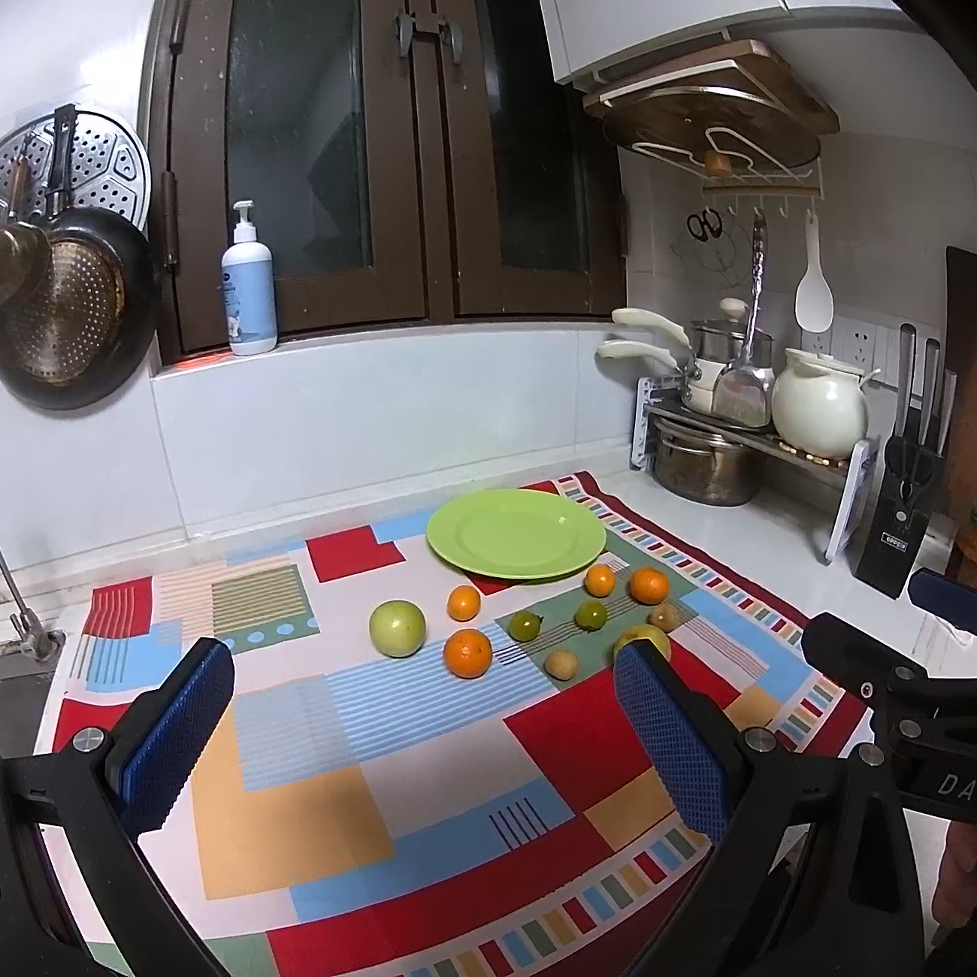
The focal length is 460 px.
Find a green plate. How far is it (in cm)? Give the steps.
Location: (510, 533)
Edges: (426, 534), (605, 534)
Apparent span = 605 - 426 = 179 px
Real span: about 22.0 cm
Depth = focal length * real span / apparent span = 460 * 22.0 / 179 = 56.5 cm
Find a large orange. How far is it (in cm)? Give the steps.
Location: (468, 649)
Edges: (468, 628), (468, 678)
Apparent span = 678 - 628 = 50 px
Real span: about 4.1 cm
Depth = focal length * real span / apparent span = 460 * 4.1 / 50 = 37.7 cm
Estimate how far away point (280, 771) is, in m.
0.284
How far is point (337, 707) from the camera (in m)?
0.342
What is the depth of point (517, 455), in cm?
68.2
